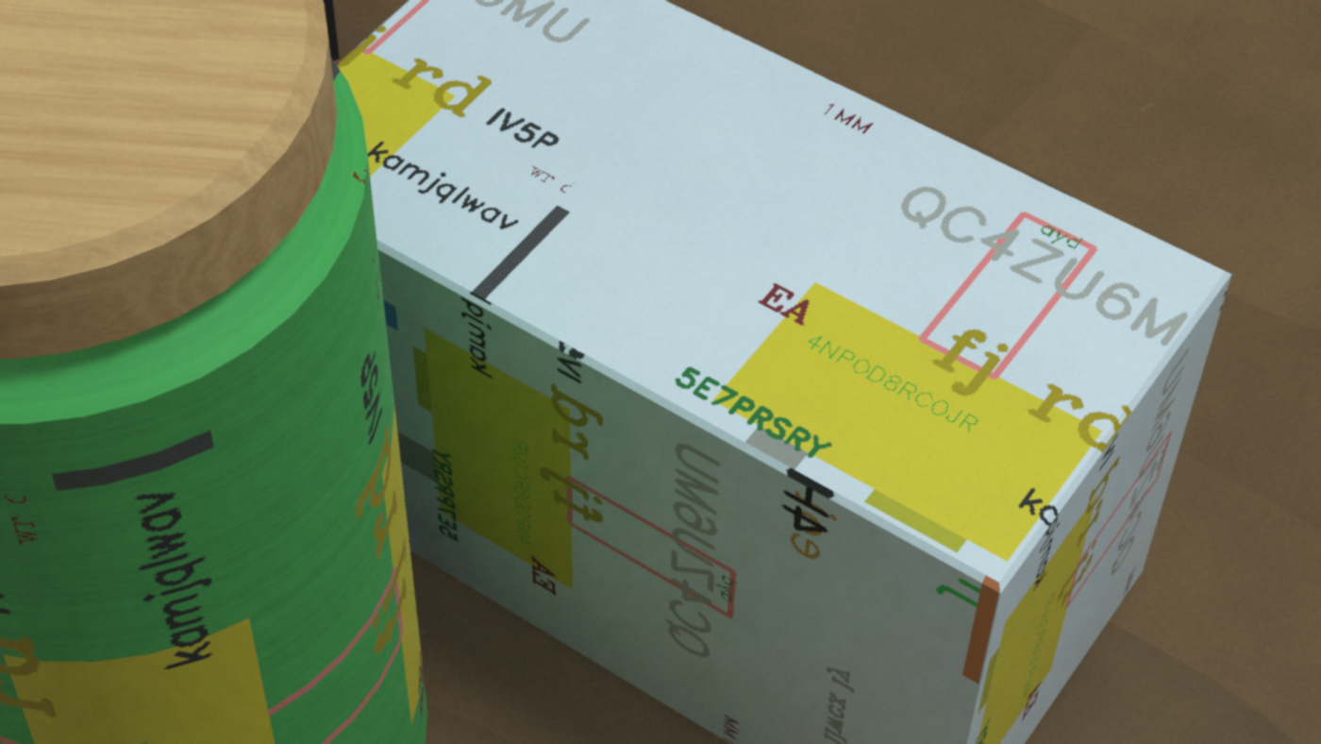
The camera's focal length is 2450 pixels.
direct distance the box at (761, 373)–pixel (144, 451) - 93 mm
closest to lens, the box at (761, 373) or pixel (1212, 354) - the box at (761, 373)
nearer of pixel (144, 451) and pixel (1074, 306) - pixel (144, 451)
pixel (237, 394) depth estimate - 260 mm
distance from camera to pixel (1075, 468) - 313 mm
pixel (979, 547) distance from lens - 305 mm
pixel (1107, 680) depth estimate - 379 mm
